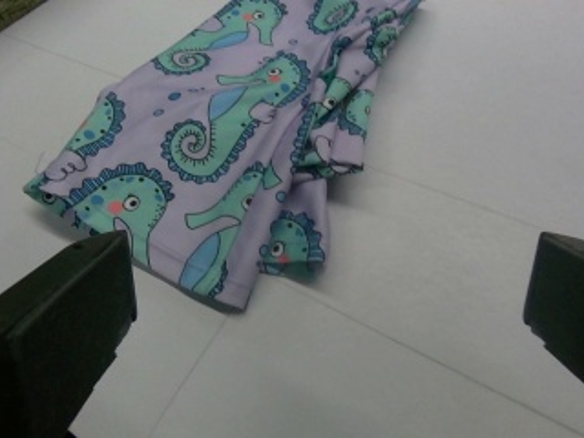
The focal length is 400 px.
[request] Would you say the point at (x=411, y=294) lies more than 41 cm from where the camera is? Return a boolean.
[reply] false
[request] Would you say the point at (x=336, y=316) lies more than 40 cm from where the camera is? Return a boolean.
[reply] false
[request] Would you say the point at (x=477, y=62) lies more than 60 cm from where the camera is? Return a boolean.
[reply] false
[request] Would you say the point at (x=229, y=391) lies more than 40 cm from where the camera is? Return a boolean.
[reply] false
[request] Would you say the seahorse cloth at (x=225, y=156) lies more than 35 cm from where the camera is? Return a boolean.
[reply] false
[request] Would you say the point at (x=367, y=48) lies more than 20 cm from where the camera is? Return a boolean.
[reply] true
